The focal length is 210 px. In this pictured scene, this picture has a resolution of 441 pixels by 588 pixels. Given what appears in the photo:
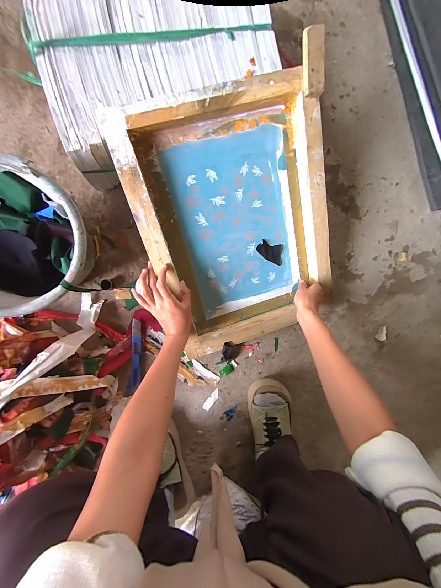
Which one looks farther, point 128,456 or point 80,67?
point 80,67

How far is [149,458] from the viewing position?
23.6cm

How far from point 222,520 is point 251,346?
306 mm

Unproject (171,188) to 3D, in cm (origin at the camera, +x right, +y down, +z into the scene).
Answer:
(-9.2, -19.9, 40.1)

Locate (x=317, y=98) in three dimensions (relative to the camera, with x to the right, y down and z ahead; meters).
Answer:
(0.169, -0.343, 0.371)

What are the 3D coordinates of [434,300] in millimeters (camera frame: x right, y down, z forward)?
(609, 19, 604)

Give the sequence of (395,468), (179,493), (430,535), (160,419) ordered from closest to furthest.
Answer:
(430,535) → (395,468) → (160,419) → (179,493)

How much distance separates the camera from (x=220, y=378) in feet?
1.70

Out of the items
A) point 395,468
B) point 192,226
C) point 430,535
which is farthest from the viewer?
point 192,226

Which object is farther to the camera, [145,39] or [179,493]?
[179,493]

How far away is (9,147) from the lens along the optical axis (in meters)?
0.46

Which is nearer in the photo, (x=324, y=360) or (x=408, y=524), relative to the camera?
(x=408, y=524)

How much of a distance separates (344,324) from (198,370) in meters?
0.40

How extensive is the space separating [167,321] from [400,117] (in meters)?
0.82

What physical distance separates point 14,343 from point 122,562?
40.4 cm

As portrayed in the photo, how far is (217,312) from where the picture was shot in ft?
1.63

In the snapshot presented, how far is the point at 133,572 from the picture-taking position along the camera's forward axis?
16.0 centimetres

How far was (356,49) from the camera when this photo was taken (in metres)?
0.57

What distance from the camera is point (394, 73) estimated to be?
57.8 centimetres

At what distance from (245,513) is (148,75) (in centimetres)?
84.2

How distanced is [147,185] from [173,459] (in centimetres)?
56.6

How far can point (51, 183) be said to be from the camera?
33.2 cm

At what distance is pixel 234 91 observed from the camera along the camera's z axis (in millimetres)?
348
